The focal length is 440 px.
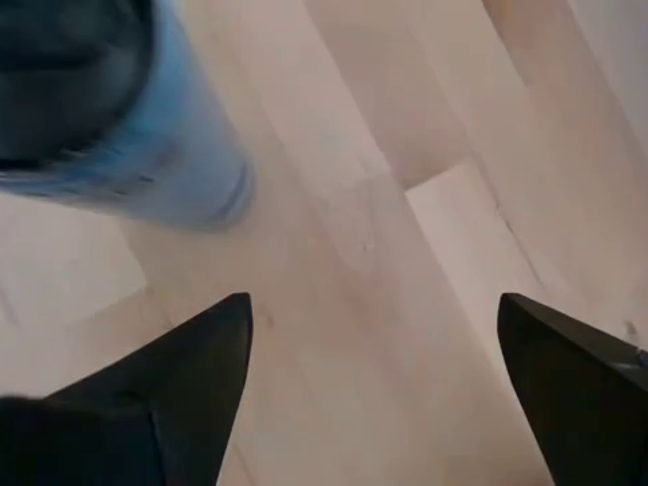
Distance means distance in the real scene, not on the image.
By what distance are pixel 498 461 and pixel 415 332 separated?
0.084 m

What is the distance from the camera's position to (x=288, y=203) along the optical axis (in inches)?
9.34

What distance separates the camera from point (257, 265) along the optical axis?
23.5cm

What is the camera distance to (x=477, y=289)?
0.783 ft

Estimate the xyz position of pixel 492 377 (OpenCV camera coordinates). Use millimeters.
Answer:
(93, 74, 236)

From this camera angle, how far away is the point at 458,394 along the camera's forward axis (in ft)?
0.772

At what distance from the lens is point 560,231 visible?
243mm

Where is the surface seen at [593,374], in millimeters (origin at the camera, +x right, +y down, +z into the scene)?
(46, 23, 73)

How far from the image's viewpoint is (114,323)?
231 mm

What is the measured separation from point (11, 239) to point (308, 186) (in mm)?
156

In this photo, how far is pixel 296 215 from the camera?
0.237 meters

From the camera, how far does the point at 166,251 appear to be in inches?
9.20

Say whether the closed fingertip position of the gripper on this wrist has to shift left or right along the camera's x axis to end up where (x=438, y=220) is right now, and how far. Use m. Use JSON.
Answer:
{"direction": "right", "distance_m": 0.048}

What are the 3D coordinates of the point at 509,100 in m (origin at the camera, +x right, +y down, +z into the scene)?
(0.106, -0.081, 0.246)

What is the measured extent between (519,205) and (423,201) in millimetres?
55

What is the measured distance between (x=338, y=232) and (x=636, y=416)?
0.593ft

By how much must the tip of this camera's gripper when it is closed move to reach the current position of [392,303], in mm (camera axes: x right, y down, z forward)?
(22, 14, 128)

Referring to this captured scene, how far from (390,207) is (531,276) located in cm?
8.8

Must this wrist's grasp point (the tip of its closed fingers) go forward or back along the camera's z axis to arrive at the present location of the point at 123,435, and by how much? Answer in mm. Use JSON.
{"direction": "back", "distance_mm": 58}

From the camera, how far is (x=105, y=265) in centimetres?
23.2

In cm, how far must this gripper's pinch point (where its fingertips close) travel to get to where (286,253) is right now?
13.3

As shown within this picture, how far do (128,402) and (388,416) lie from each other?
0.655ft
